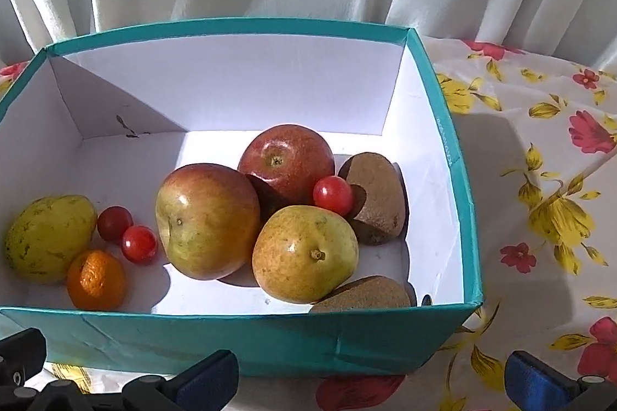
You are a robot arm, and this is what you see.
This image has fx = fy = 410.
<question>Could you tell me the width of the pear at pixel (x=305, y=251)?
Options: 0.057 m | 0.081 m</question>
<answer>0.057 m</answer>
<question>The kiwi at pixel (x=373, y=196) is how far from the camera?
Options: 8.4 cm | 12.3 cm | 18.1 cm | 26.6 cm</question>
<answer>26.6 cm</answer>
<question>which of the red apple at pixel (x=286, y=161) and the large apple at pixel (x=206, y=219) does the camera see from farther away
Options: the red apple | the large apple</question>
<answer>the red apple</answer>
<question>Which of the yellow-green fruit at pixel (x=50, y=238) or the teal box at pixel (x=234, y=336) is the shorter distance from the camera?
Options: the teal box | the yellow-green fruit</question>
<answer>the teal box</answer>
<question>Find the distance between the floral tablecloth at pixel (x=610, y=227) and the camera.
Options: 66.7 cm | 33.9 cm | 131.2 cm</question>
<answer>33.9 cm</answer>
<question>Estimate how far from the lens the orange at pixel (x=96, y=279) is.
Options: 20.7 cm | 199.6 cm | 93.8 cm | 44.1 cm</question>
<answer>20.7 cm</answer>
